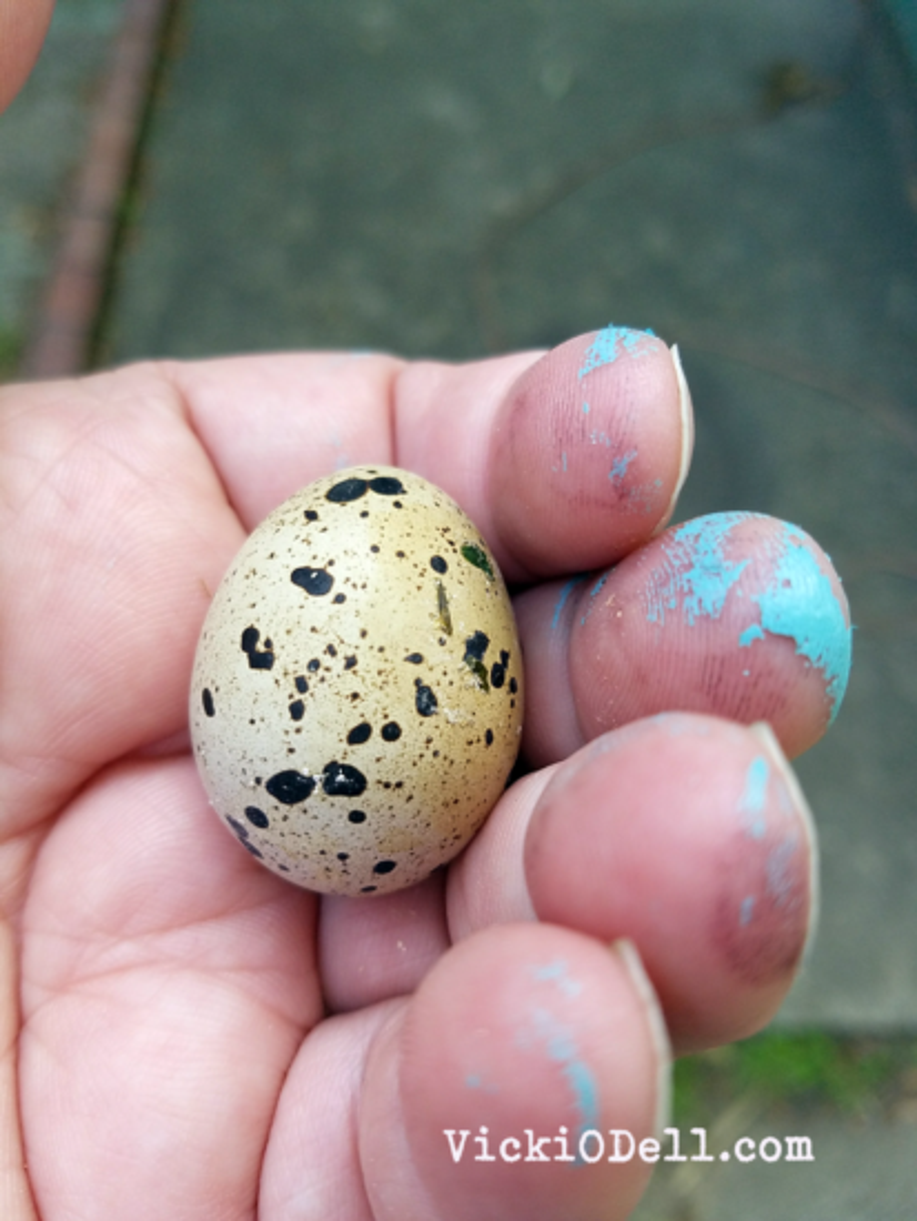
- Estimate the camera's range to the speckled egg near [360, 684].
A) 2.8 cm B) 4.3 cm C) 10.3 cm D) 6.6 cm
- C)
- Tell me how far into the scene point [336, 769] sits, measured from the camera.
A) 5.0 cm B) 10.3 cm
- B)
- Quick one: point [565, 1024] nearer the lens than point [76, 713]?
A) No B) Yes
- B)
- Camera-to-point [287, 838] range?
A) 19.9 cm B) 10.6 cm
- B)
- Estimate the distance that separates the speckled egg near [360, 684] and point [287, 838].
A) 1.4 cm B) 2.5 cm
- A)
- How far from point [76, 713] is point [565, 1024]?
A) 5.5 cm B) 11.0 cm
- A)
